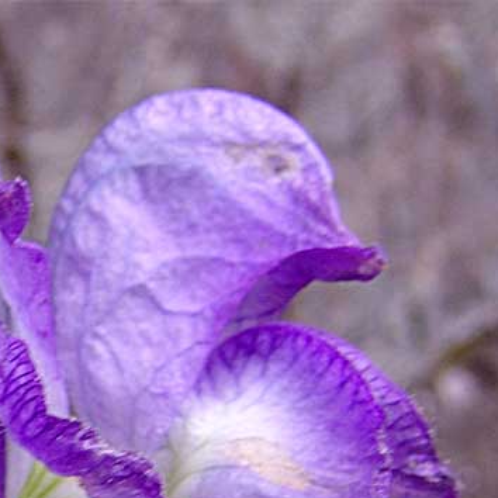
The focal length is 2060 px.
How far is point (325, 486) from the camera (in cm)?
11.0
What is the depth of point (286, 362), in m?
0.115
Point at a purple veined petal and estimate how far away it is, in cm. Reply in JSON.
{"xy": [184, 248], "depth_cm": 11.8}
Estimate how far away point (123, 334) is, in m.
0.118
